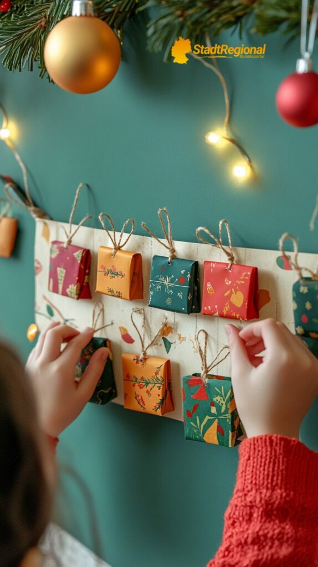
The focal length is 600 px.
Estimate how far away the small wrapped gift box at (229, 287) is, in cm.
65.8
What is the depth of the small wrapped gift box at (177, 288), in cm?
70.4
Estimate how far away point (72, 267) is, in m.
0.825
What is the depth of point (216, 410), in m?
0.687
